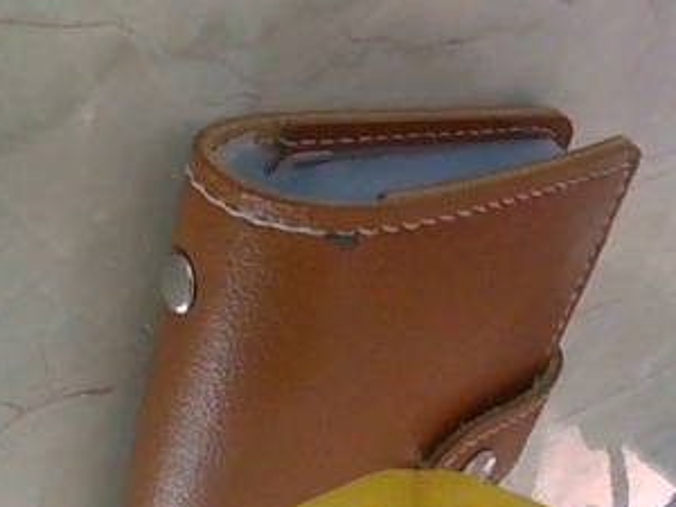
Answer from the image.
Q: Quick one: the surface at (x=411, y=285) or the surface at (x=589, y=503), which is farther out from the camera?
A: surface at (x=589, y=503)
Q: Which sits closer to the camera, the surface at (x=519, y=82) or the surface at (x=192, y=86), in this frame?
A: surface at (x=192, y=86)
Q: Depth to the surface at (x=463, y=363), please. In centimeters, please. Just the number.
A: 12.6
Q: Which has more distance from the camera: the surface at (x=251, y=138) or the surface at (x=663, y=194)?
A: surface at (x=663, y=194)
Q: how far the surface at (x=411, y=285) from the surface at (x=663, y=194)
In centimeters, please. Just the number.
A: 10.9
